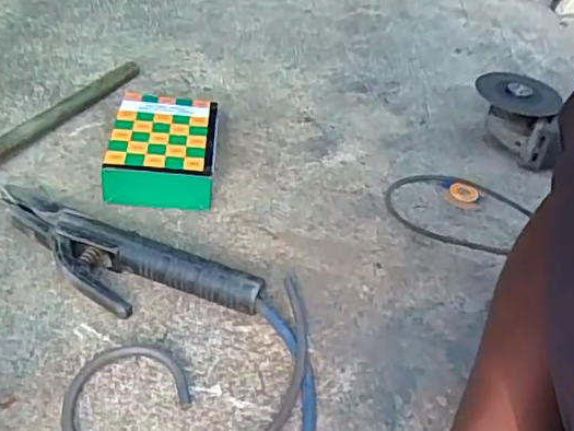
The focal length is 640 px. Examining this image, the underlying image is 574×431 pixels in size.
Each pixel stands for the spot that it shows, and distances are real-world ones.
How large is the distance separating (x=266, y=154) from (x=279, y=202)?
9.2cm

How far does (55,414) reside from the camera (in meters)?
0.475

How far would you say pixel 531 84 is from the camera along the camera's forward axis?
0.807m

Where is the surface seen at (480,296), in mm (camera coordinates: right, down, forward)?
(189, 80, 633)

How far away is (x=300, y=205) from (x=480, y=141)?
29.8cm

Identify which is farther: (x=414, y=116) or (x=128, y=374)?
(x=414, y=116)

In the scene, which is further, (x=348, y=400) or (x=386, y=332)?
(x=386, y=332)

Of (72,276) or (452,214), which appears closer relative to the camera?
(72,276)

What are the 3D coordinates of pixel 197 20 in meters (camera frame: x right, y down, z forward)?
(-0.146, -0.317, 1.030)

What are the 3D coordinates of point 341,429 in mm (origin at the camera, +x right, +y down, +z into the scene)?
(43, 167, 502)

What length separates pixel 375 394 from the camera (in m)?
0.531

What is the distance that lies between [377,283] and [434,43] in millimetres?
584

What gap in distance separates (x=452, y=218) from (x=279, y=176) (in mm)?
200

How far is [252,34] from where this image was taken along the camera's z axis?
1.011 meters

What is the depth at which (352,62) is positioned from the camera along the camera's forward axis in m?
0.993

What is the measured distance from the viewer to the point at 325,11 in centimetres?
113.1

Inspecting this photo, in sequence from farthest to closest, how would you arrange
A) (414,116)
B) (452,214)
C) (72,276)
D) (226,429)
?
(414,116) → (452,214) → (72,276) → (226,429)

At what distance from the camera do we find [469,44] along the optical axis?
1.104 metres

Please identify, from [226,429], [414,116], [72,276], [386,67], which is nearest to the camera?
[226,429]

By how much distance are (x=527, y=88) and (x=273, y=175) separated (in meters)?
0.333

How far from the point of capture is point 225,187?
2.314 ft

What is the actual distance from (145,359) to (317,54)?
616 mm

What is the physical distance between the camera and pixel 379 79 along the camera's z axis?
0.954 meters
